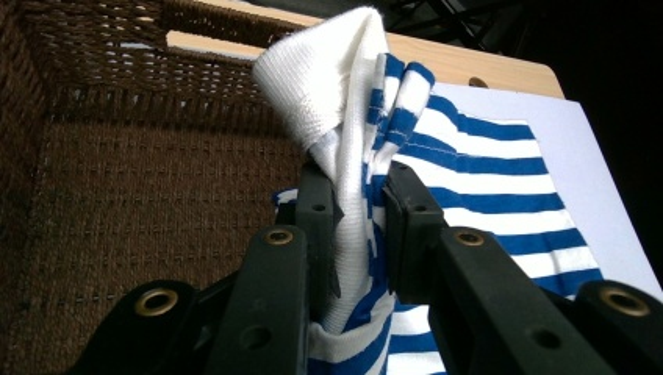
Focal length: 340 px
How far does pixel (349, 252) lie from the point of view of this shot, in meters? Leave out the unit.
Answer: 0.094
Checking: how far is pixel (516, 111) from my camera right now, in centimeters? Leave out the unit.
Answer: 57.3
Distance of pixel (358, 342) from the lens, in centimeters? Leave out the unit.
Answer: 9.2
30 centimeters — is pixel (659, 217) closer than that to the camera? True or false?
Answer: False
